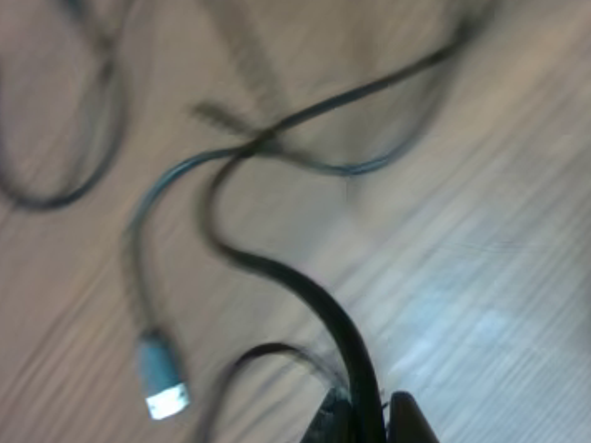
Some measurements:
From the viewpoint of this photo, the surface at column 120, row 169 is 351 mm away.
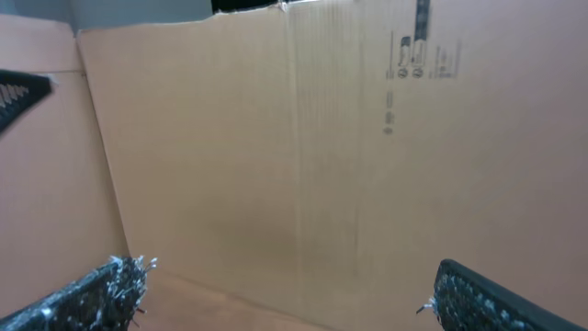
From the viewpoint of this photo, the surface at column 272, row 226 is 738 mm away.
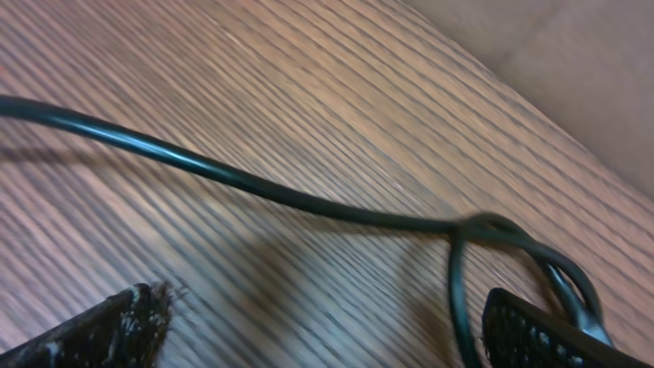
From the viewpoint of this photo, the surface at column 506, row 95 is 160 mm away.
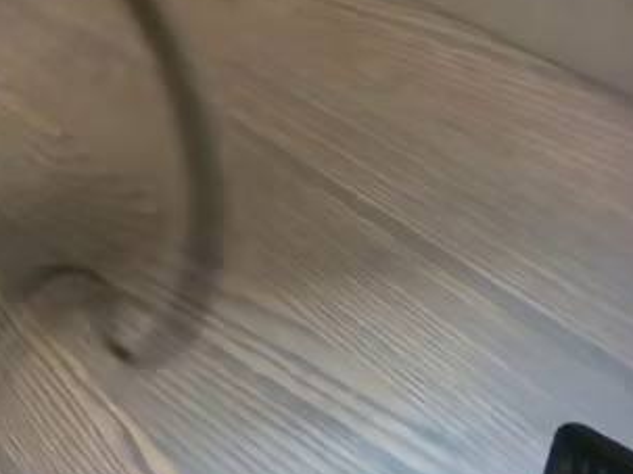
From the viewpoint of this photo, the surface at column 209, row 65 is 543 mm away.
